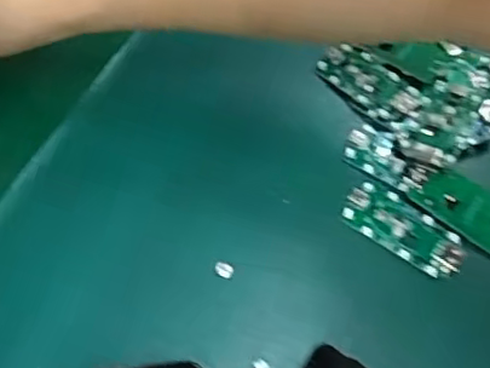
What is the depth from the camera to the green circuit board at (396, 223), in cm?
36.4
